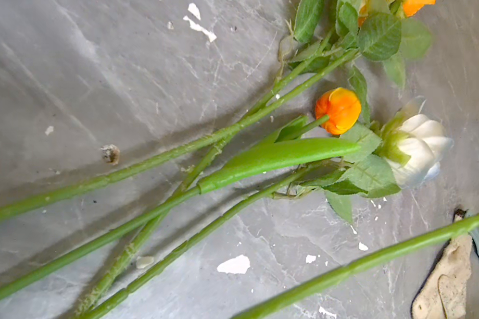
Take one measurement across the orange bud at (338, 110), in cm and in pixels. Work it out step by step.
Physical span ≈ 3.4 cm
Opposite edges: (326, 92), (350, 128)
Span in the image = √((350 - 326)² + (128 - 92)²) = 43 px
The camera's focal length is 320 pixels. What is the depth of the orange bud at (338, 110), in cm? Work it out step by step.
Depth = focal length × physical span / span in the image = 320 × 3.4 / 43 = 25.3 cm
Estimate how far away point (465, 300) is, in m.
0.492
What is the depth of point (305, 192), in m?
0.265
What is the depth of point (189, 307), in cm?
20.1
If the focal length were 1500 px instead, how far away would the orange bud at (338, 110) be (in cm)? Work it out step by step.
Depth = focal length × physical span / span in the image = 1500 × 3.4 / 43 = 118.6 cm
